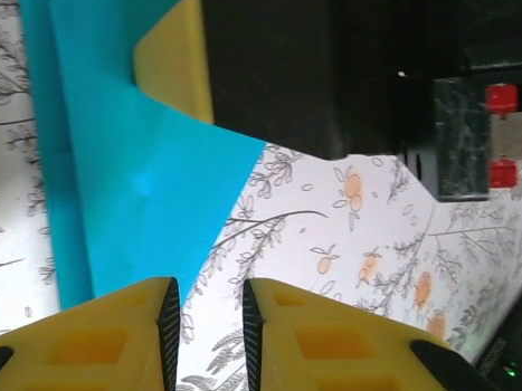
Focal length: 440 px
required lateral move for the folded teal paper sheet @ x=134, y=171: left
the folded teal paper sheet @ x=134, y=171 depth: 0.147 m
